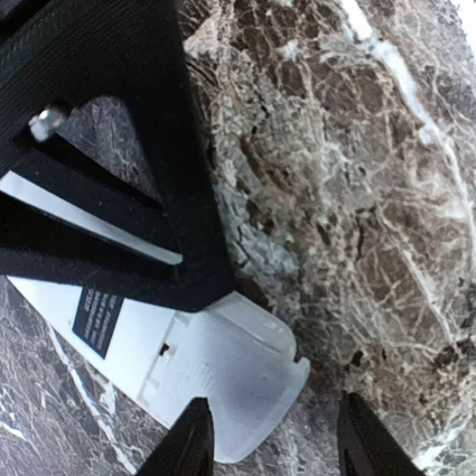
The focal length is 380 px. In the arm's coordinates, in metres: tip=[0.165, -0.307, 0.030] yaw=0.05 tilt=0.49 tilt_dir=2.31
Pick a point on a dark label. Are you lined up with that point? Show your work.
Dark label: pixel (99, 308)
Spot straight below the gripper: (277, 410)
Error right in the image ≈ -0.060 m
Error up in the image ≈ 0.022 m
Image right, in the arm's axes = (cos(yaw), sin(yaw)) = (cos(0.05), sin(0.05)) = (0.999, 0.050)
Image up, in the arm's axes = (-sin(yaw), cos(yaw)) = (-0.050, 0.999)
Move = error right × image right + error up × image up = -0.060 × (0.999, 0.050) + 0.022 × (-0.050, 0.999) = (-0.061, 0.019) m
Target = tip + move = (0.165, -0.307) + (-0.061, 0.019) = (0.104, -0.288) m
Distance to move = √((-0.061)² + 0.019²) = 0.064 m
Lined up (within 0.02 m)? 0.064 ≥ 0.02, so no
